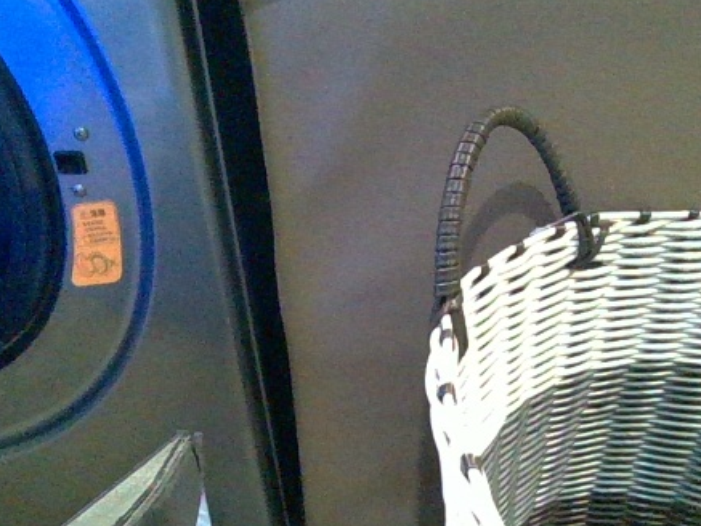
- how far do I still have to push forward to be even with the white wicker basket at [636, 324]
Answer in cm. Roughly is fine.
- 31 centimeters
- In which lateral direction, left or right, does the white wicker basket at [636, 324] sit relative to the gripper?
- Right
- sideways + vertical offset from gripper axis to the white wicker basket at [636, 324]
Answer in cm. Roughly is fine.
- 16 centimeters right; 17 centimeters down
